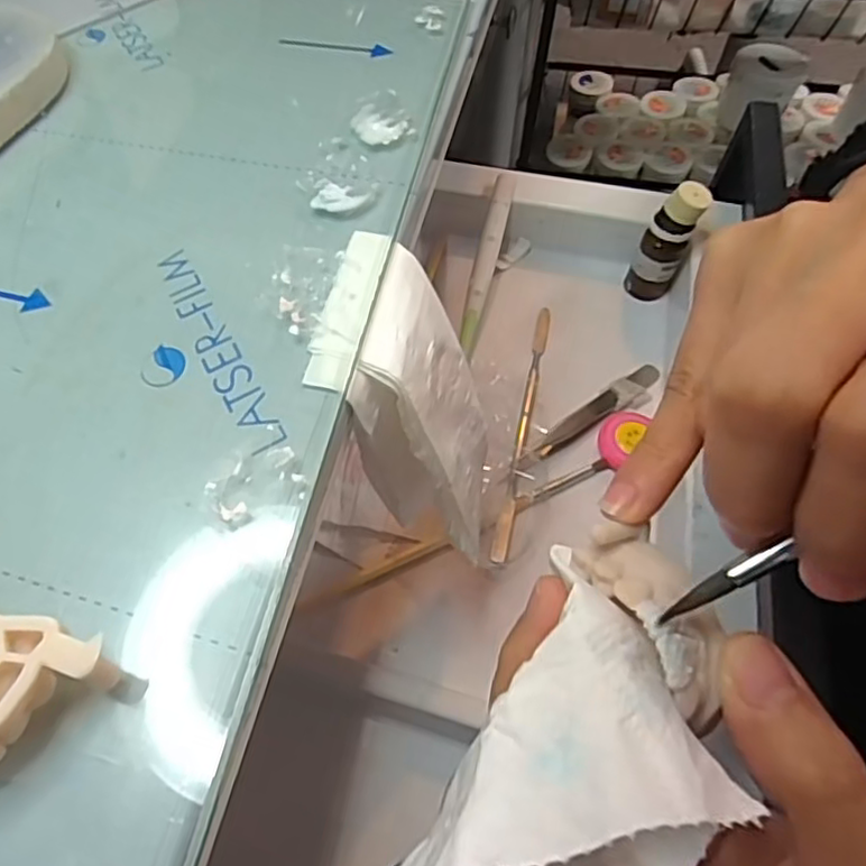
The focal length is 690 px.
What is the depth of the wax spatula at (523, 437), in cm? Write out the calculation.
Edges: (546, 309), (496, 566)
Actual size parallel to the image plane ≈ 13.7 cm
Size in the image = √((546 − 496)² + (566 − 309)²) = 262 px
Depth = focal length × actual size / size in the image = 690 × 13.7 / 262 = 36.1 cm
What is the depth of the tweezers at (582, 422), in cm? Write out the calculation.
Edges: (523, 457), (659, 375)
Actual size parallel to the image plane ≈ 8.2 cm
Size in the image = √((659 − 523)² + (457 − 375)²) = 159 px
Depth = focal length × actual size / size in the image = 690 × 8.2 / 159 = 35.6 cm
